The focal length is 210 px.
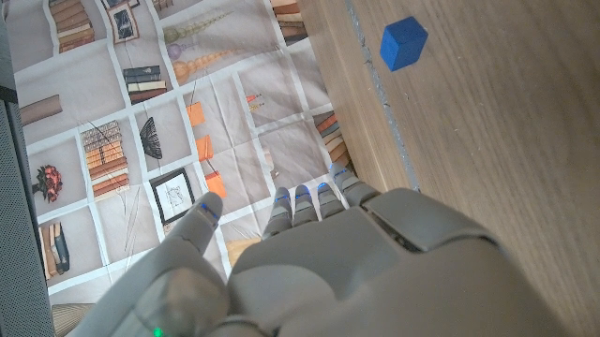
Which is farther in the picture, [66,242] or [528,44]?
[66,242]

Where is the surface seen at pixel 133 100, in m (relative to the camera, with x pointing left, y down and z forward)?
(0.429, -0.178, 0.557)

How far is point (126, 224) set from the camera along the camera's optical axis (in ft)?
1.696

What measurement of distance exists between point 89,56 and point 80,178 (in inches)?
12.16

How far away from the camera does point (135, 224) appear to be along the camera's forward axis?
1.691ft

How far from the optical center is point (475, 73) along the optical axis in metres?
0.140

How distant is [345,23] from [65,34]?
79.0 centimetres

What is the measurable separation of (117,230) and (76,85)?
386 mm

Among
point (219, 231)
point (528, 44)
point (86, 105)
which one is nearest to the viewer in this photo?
point (528, 44)

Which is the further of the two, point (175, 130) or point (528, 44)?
point (175, 130)

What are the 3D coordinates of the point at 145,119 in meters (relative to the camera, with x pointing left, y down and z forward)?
(0.392, -0.130, 0.549)

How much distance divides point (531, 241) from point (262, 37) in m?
0.611

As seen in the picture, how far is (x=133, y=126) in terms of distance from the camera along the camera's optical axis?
21.60 inches

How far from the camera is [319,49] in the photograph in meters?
0.487

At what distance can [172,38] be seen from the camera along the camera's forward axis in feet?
1.876

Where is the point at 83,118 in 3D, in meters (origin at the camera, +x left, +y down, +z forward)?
(0.563, -0.135, 0.559)

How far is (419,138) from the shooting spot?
8.76 inches

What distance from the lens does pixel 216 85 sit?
0.551 metres

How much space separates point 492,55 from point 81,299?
0.812 meters

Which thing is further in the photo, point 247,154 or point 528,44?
point 247,154

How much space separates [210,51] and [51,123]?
462 millimetres

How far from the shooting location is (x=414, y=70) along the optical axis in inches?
7.74

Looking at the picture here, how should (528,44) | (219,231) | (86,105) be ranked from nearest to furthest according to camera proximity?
(528,44) → (219,231) → (86,105)
